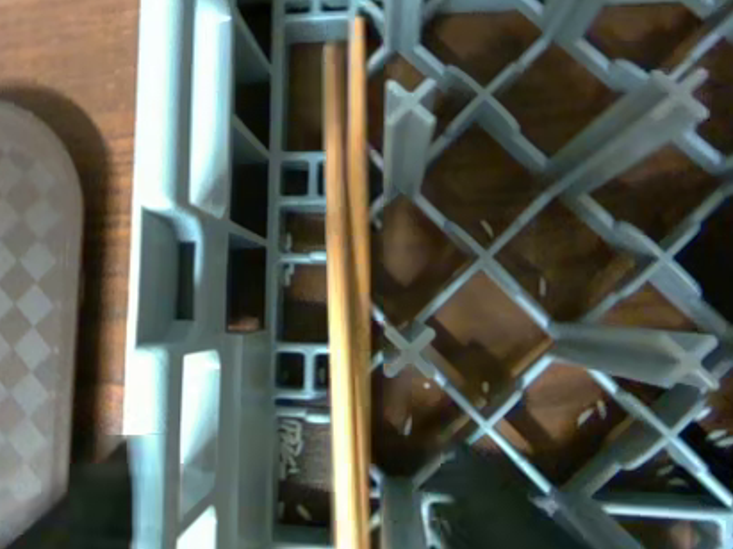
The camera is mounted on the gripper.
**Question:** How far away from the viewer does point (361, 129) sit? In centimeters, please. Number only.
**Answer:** 19.4

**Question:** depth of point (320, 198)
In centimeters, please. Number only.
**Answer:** 20.0

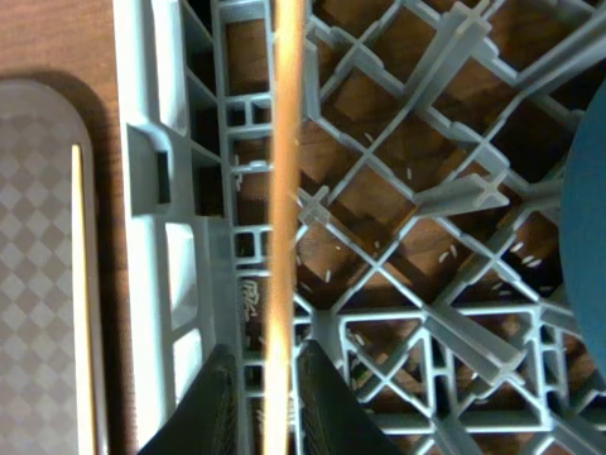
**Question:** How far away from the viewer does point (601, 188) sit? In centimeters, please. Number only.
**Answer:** 14.2

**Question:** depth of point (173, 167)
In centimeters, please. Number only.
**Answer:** 14.6

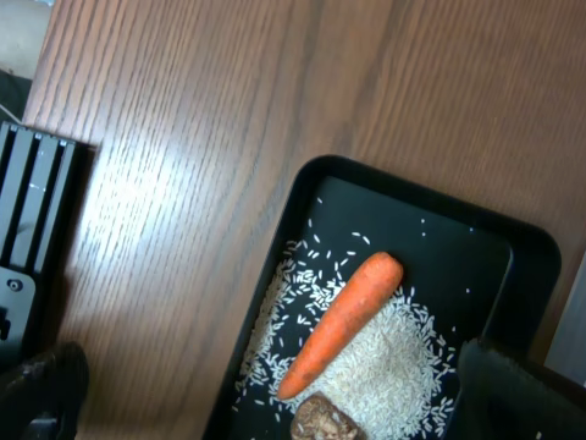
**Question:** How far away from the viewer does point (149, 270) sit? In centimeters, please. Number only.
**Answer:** 30.6

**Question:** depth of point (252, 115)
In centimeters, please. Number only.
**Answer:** 30.0

